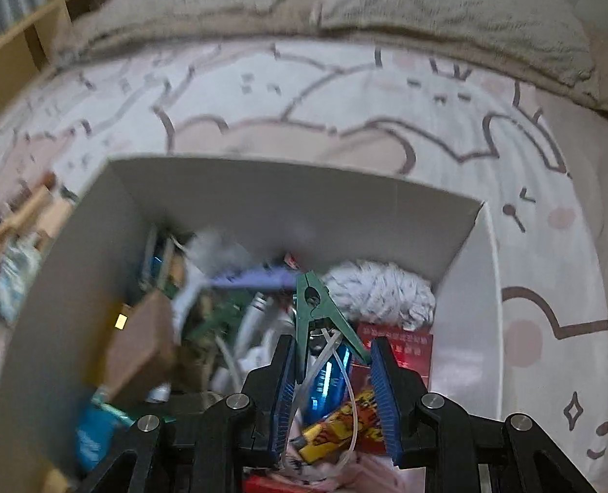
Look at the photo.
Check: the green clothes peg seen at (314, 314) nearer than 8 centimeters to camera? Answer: no
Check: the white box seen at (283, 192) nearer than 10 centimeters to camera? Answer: no
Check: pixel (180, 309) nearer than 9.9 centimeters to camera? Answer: no
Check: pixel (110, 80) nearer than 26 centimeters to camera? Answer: no
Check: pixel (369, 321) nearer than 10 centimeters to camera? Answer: no
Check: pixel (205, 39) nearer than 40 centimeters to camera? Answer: no
